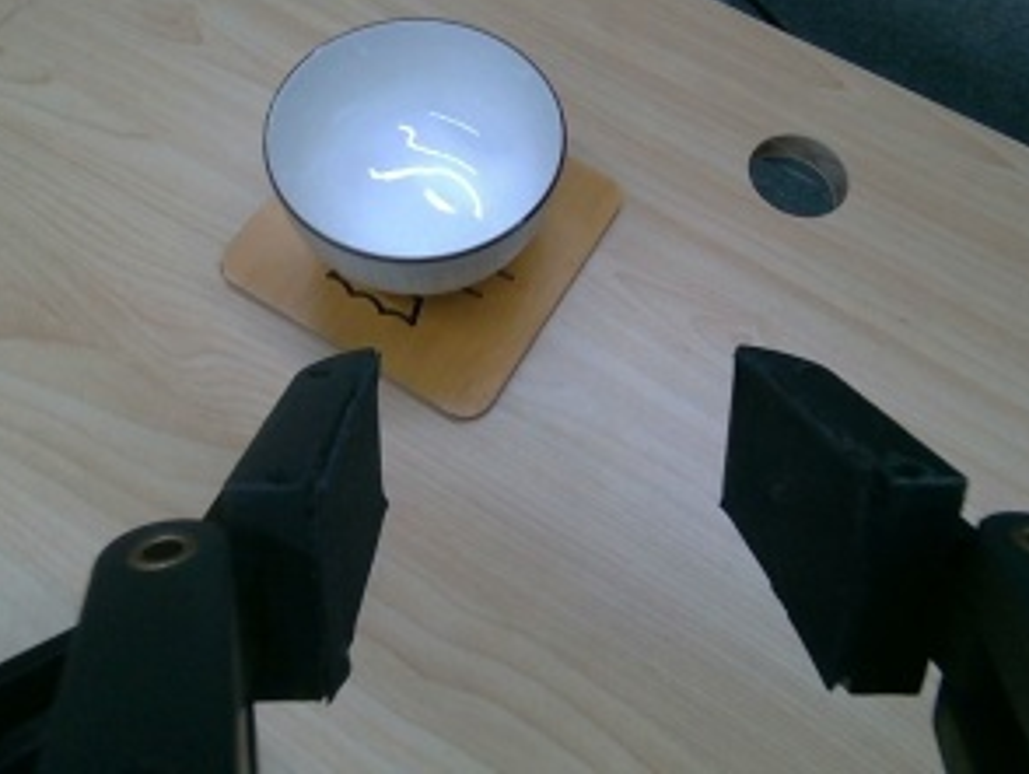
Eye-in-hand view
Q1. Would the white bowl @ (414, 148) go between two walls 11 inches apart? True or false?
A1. True

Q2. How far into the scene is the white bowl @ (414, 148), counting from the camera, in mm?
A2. 294

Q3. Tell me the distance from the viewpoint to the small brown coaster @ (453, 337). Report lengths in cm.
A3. 33.0

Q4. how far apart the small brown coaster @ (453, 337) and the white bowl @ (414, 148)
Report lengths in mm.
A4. 82

